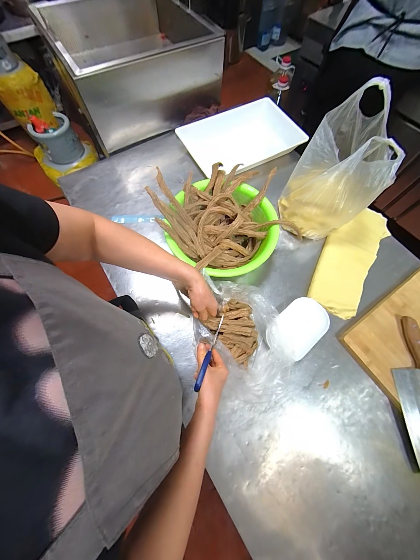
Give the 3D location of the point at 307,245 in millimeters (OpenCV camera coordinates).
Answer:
(305, -109, 619)

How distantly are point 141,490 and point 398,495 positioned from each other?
1.891ft

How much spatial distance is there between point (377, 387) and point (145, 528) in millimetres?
531

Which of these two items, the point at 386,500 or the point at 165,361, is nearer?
the point at 165,361

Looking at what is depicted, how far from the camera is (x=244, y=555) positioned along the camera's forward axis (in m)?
0.93

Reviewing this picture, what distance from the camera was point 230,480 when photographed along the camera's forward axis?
399 millimetres

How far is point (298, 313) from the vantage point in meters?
0.50

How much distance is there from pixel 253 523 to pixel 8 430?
1.662 ft

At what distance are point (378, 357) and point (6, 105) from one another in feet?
8.51

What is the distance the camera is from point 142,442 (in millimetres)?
184

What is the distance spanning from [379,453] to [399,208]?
4.958 ft

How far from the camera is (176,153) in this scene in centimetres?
72.8

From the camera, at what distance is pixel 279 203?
2.042 ft

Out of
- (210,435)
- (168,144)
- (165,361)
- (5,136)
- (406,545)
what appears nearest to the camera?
(165,361)

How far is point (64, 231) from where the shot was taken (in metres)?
0.26

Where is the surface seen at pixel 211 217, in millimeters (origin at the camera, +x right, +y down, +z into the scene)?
(5, -165, 523)

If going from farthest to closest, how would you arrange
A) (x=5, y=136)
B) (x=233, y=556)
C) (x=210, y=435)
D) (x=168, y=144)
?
(x=5, y=136)
(x=233, y=556)
(x=168, y=144)
(x=210, y=435)

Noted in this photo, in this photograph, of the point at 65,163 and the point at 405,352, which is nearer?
the point at 405,352

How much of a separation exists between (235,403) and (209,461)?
0.13 meters

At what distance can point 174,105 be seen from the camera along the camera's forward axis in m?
0.74

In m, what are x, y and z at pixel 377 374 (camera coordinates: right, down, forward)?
(0.388, 0.220, 0.460)

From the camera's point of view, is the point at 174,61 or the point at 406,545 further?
the point at 174,61

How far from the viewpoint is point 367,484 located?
41.2cm
